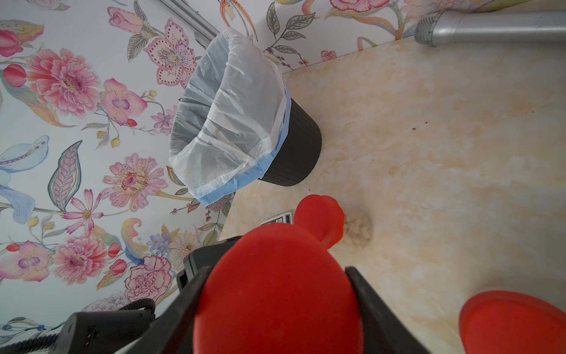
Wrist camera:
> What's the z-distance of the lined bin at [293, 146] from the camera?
39.9 centimeters, roughly.
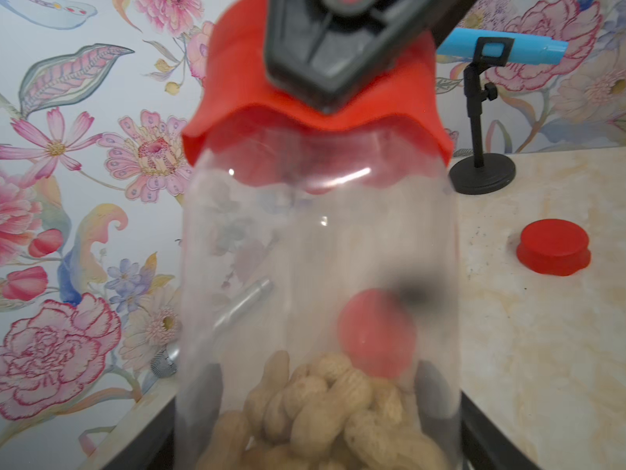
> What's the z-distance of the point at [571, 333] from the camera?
27.0 centimeters, roughly.
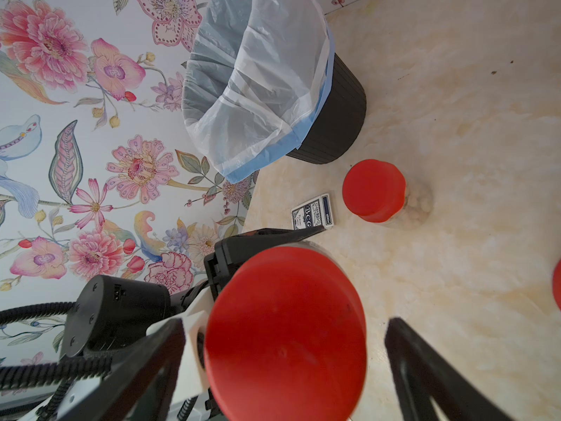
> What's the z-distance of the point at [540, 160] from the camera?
25.8 centimeters, roughly.
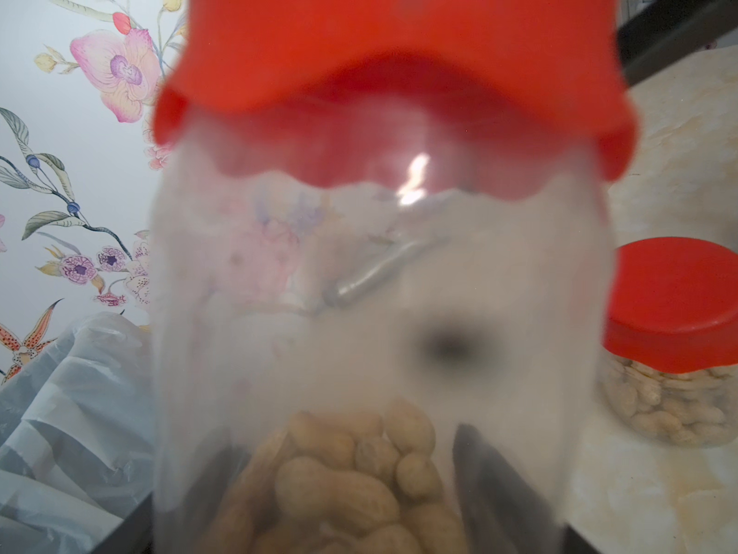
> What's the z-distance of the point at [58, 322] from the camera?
39.0 centimeters, roughly.
